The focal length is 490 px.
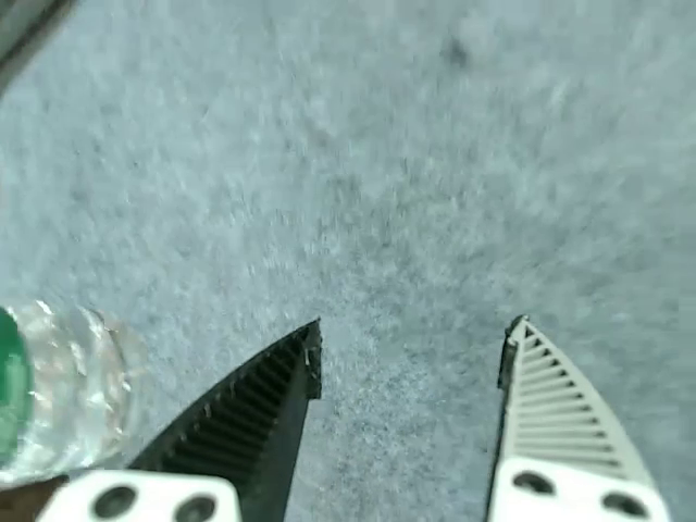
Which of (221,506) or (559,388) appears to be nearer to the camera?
(221,506)

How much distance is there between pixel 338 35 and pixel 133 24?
0.366 ft

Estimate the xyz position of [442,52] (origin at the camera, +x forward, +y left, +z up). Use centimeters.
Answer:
(19.3, -3.7, 8.2)

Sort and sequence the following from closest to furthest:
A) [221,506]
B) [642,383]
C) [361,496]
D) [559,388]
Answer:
[221,506] < [559,388] < [642,383] < [361,496]

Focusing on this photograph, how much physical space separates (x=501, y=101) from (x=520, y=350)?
11.0 centimetres

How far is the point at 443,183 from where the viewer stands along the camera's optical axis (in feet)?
0.610

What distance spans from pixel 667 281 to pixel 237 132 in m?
0.175

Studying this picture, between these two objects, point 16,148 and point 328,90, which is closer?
point 328,90

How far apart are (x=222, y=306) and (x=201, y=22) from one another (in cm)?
13.5

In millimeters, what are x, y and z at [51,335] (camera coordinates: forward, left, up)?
(173, 104, -26)

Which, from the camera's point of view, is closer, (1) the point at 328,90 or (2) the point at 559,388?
(2) the point at 559,388

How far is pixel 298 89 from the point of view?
211 mm

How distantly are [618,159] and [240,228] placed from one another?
5.72 inches

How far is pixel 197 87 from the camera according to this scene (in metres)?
0.228

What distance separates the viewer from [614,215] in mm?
166

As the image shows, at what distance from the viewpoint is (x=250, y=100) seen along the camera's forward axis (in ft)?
0.715

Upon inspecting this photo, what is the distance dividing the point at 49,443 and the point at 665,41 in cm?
24.8

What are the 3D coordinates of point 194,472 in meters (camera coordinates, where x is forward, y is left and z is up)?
(0.081, 0.025, -0.035)

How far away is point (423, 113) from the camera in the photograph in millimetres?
192

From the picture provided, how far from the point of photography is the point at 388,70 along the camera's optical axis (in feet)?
0.655

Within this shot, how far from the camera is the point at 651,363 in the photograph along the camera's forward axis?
0.157m

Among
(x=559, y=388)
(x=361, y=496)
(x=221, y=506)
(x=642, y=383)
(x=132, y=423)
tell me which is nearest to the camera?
(x=221, y=506)

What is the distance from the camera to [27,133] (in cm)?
25.6
